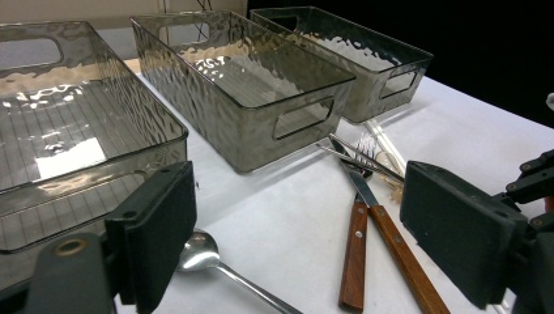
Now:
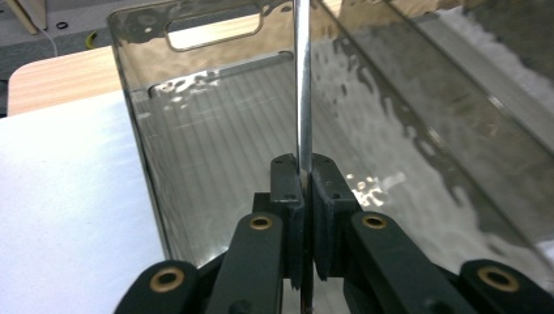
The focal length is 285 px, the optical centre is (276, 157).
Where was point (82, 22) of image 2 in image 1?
out of view
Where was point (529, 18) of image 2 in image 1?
[265, 47]
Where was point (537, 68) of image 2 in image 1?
[280, 76]
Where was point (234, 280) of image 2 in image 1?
on the gripper
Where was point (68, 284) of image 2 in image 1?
out of view
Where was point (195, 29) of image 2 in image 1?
out of view
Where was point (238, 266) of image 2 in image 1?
on the gripper
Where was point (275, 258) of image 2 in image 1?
on the gripper
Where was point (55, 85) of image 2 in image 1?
out of view
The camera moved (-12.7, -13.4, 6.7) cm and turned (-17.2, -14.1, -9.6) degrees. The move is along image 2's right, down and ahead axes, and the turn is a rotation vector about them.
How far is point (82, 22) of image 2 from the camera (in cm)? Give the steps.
Match in image 1: out of view, so can't triangulate
Estimated depth ≈ 134.9 cm
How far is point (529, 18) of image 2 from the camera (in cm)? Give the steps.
Match in image 1: (265, 47)
Lens distortion: small
Corrected for the turn = (265, 47) rotated by (17.2, 14.1, 9.6) degrees = (372, -68)
Disparity in x = 372 − 529 = -157 px
Pixels from centre = 372 − 276 = 96 px
Depth = (focal length × move right − pixels from centre × move ahead) / disparity = (285 × (-12.7) − 96 × 6.7) / (-157) = (-3619.5 − 643.2) / (-157) = -4262.7 / (-157) = 27.2 cm
